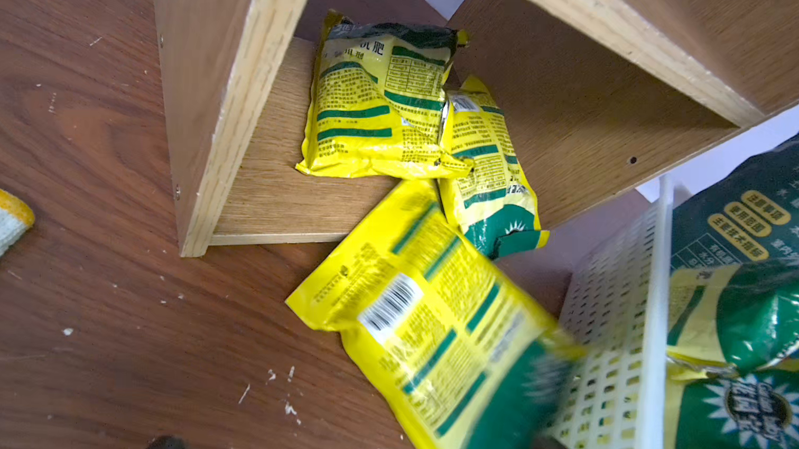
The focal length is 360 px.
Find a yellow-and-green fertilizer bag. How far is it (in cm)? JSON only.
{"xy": [466, 356], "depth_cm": 21.2}
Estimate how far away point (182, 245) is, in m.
0.17
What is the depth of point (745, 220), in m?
0.25
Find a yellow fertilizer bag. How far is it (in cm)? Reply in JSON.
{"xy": [491, 202], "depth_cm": 25.3}
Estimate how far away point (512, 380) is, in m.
0.22
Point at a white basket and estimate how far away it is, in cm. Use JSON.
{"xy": [607, 422], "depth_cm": 17.5}
